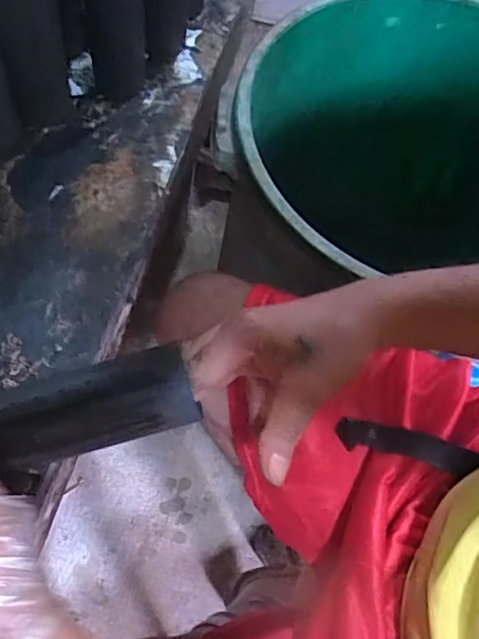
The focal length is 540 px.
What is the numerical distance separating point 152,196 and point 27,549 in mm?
352

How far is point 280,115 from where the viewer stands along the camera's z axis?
2.810ft

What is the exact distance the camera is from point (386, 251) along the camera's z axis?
1076 millimetres

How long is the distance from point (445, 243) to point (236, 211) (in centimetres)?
41.9

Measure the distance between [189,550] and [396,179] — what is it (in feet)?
2.31

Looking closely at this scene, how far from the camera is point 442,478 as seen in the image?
437 mm

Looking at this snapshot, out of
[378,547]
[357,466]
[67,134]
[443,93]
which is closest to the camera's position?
[378,547]

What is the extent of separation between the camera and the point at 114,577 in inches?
32.31

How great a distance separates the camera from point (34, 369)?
41.5 cm

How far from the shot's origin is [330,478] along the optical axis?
1.554 ft

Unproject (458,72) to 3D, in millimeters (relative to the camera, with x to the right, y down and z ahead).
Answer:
(287, -328, 824)

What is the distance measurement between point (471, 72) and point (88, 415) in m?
0.74

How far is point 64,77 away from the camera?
0.56m

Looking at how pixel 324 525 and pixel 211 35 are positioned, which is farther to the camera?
pixel 211 35

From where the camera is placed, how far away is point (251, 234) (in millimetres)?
884

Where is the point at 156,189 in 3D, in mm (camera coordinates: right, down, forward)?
(-82, -122, 524)

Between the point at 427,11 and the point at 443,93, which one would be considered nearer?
the point at 427,11

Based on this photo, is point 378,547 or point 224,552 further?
point 224,552

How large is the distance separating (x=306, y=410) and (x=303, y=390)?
1.2cm

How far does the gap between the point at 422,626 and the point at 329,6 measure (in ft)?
2.23

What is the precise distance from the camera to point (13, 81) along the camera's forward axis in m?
0.50

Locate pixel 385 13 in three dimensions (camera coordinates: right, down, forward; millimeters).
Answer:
(174, -376, 753)

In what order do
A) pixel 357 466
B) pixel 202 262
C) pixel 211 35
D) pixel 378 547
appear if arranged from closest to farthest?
pixel 378 547 → pixel 357 466 → pixel 211 35 → pixel 202 262
